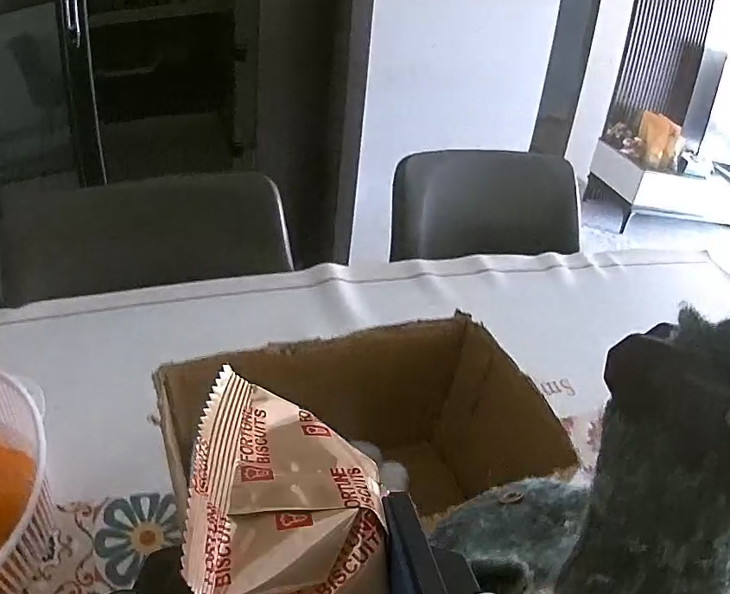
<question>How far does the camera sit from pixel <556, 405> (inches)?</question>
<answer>21.4in.</answer>
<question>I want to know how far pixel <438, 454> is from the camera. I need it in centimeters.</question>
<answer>46.2cm.</answer>
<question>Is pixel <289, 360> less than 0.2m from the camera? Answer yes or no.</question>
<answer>No.</answer>
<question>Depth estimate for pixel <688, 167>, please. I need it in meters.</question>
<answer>2.527m.</answer>
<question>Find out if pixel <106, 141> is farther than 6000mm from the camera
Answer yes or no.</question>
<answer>No.</answer>
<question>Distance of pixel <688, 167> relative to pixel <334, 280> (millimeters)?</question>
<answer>2734mm.</answer>
